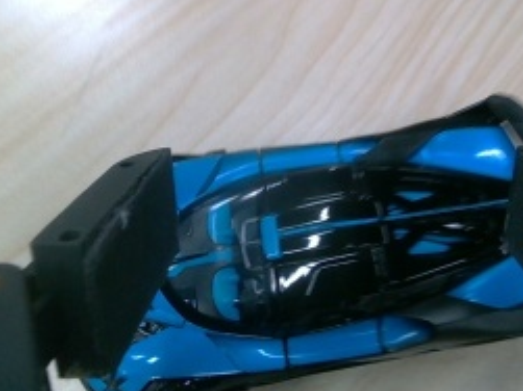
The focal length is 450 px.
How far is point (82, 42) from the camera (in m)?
0.19
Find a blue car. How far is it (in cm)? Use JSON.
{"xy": [342, 269], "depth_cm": 11.4}
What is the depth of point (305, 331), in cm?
11.5
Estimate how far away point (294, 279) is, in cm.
11.4
